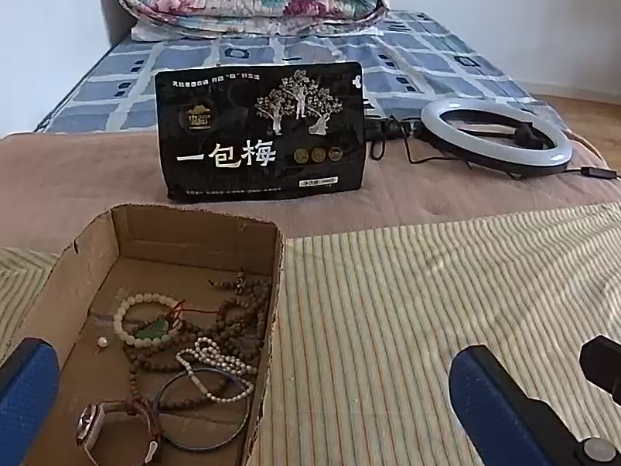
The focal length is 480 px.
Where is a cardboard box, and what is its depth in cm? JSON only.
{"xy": [138, 248], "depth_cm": 45.4}
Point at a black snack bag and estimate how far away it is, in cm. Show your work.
Location: (257, 132)
Opposite edges: (159, 135), (363, 128)
Size in the image = sqrt((363 - 159)^2 + (135 - 128)^2) = 204 px
Real size: about 23.4 cm
Distance = focal length * real size / size in the image = 480 * 23.4 / 204 = 55.1 cm
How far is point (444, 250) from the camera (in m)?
0.47
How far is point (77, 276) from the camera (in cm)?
39.3
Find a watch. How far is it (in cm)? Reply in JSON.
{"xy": [90, 423], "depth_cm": 28.4}
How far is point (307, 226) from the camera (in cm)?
51.7
